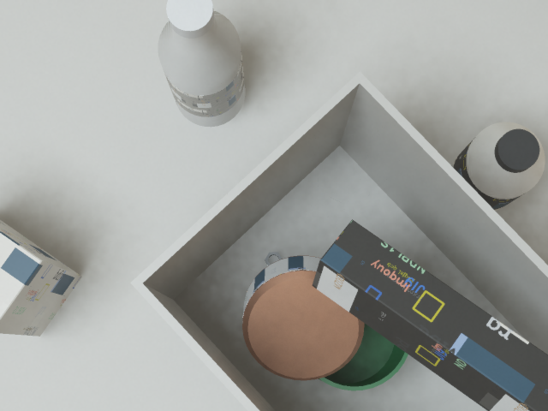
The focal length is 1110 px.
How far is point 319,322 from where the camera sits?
30.27 inches

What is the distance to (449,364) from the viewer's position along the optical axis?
710mm

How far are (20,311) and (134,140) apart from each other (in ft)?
0.662

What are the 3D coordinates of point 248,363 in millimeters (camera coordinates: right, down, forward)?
(-21, 129, 909)

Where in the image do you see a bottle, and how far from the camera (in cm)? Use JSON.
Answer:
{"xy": [202, 62], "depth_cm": 77.3}

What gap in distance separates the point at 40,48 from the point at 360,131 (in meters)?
0.299

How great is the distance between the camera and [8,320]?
778 mm

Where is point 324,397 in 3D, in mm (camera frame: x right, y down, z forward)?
(41, 156, 905)

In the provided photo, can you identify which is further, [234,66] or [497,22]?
[497,22]

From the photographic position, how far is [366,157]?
0.878m

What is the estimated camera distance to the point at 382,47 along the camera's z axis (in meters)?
0.947

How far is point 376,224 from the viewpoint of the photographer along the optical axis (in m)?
0.924

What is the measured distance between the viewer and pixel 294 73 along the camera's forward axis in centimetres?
94.4

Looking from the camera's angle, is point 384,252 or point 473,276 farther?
point 473,276

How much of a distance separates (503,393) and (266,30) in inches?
15.73

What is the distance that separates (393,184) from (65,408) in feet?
1.058

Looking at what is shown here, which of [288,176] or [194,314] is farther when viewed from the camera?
[194,314]

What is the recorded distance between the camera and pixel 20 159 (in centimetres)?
93.4
